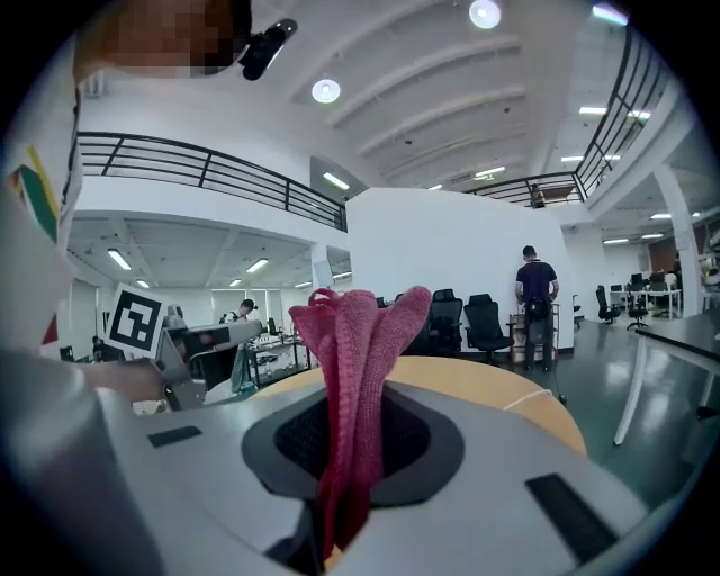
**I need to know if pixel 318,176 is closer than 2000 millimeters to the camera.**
no

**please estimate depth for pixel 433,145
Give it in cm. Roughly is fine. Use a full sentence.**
Pixel 433,145 sits 415 centimeters from the camera.

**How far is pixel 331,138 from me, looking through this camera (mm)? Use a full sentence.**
The depth of pixel 331,138 is 3750 millimeters.

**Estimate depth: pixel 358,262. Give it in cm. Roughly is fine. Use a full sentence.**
From the lens, pixel 358,262 is about 368 centimeters away.

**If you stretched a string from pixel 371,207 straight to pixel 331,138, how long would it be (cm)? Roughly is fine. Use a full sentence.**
As the crow flies, pixel 371,207 to pixel 331,138 is 268 centimeters.

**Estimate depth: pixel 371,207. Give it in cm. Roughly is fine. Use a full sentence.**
The distance between the lens and pixel 371,207 is 348 centimeters.

